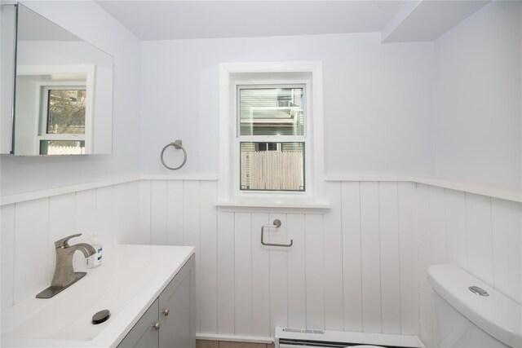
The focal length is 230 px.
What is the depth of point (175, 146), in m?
1.63
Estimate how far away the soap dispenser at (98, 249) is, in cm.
114.0
